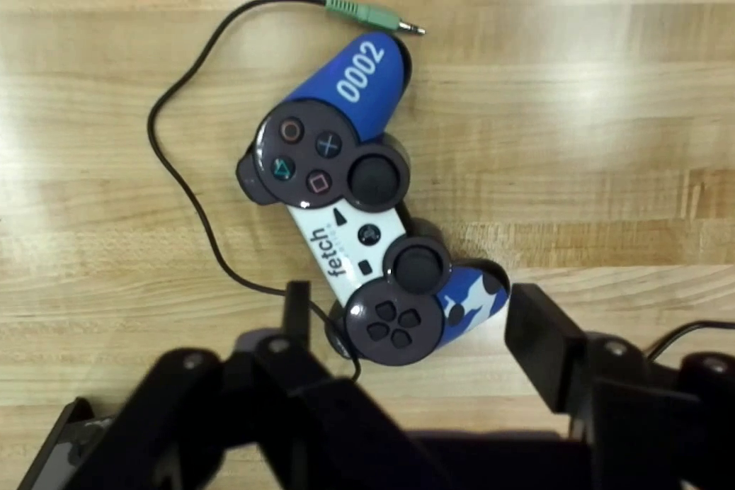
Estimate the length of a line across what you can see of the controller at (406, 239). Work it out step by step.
True span ~ 13.8 cm
Opposite edges: (301, 85), (468, 330)
Span in pixels = sqrt((468 - 301)**2 + (330 - 85)**2) = 297 px
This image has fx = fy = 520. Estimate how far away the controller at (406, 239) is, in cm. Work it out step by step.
Depth = focal length * true span / span in pixels = 520 * 13.8 / 297 = 24.2 cm
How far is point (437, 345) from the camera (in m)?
0.244
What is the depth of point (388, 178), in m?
0.222
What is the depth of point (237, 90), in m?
0.261
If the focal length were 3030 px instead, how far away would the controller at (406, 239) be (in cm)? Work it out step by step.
Depth = focal length * true span / span in pixels = 3030 * 13.8 / 297 = 140.8 cm
